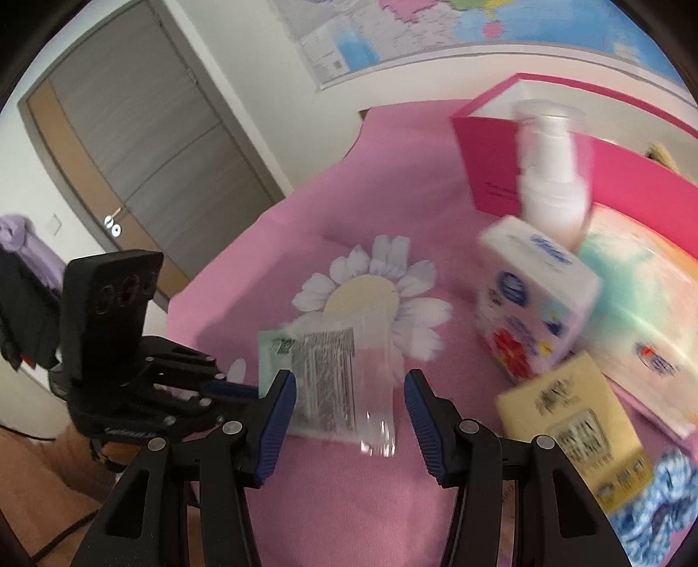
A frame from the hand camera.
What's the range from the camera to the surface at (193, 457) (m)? That's 0.060 metres.
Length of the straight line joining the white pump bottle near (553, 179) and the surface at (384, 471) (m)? I get 0.176 metres.
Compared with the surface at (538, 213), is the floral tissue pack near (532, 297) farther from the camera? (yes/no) No
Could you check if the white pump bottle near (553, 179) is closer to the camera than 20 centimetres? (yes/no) Yes
